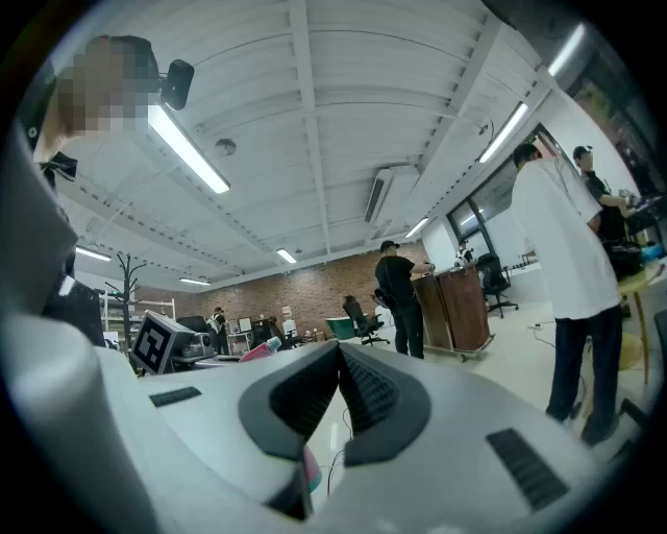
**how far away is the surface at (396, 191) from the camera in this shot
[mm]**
2341 mm

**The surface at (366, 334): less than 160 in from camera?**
yes

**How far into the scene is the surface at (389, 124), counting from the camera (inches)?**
58 in

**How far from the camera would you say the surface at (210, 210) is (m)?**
1.86 m

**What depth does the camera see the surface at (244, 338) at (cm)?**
405 cm

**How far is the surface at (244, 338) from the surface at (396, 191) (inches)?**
207 in

